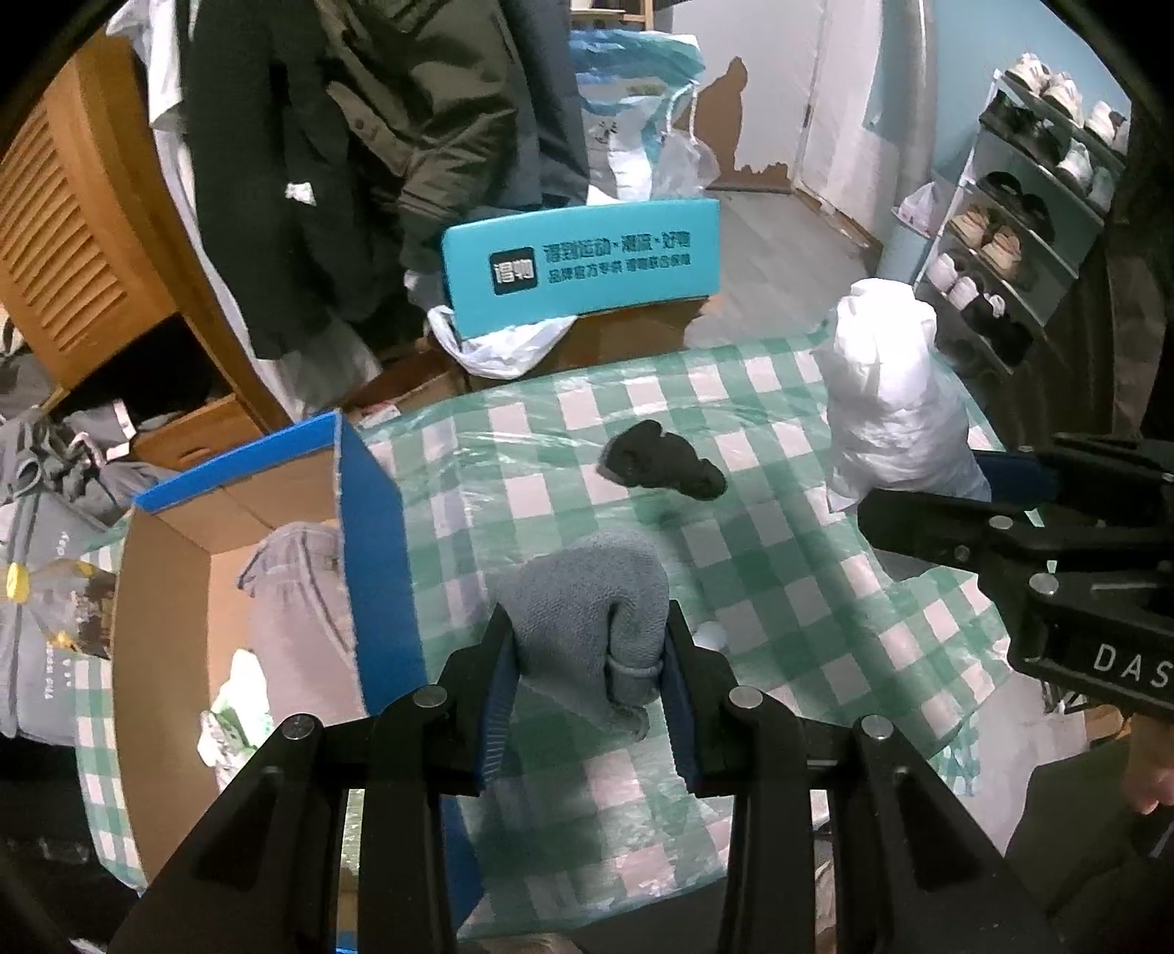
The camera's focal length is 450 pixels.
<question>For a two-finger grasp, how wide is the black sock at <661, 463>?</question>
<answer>0.044 metres</answer>
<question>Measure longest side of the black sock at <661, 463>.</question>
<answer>0.088 metres</answer>
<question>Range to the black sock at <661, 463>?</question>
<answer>0.325 metres</answer>
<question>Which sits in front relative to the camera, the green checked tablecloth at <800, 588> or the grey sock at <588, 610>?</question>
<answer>the grey sock</answer>
